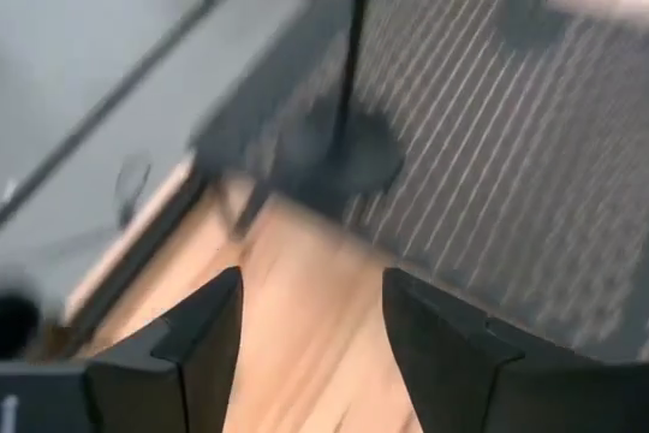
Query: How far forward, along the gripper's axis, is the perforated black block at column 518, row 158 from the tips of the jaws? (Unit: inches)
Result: 4.1 inches.
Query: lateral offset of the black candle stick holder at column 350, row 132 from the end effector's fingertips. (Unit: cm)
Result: 2.5 centimetres to the right.
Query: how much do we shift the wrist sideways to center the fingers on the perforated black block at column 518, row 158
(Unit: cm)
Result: 11.4 centimetres to the right.
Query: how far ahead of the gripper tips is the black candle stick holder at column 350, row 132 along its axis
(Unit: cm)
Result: 10.4 centimetres.
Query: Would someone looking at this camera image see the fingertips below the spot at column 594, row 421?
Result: No.
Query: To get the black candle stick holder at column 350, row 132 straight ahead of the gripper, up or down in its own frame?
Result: Up.
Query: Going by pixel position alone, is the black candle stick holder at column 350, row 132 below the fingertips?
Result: No.
